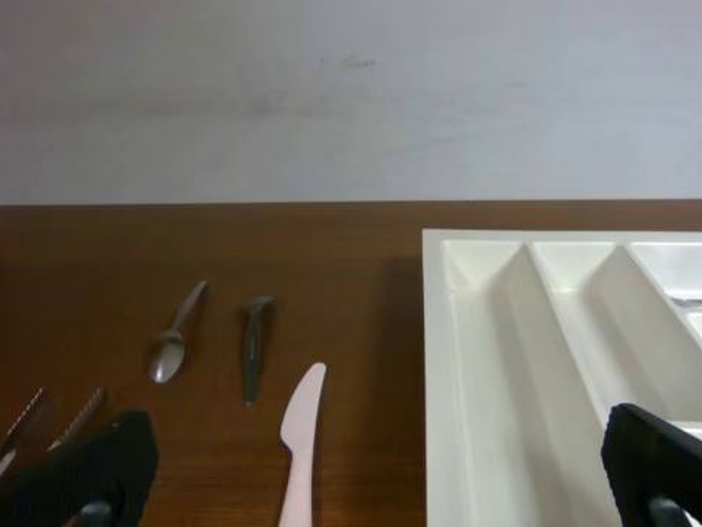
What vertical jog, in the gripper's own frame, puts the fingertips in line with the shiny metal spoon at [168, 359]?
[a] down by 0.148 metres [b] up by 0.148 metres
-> a
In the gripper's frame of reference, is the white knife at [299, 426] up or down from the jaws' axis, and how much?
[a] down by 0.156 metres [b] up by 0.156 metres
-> a
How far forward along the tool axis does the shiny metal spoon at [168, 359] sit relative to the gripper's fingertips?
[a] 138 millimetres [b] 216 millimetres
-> b
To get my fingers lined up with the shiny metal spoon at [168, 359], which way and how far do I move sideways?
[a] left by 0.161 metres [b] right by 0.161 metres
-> a
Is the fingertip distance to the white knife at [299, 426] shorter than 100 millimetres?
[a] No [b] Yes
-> a
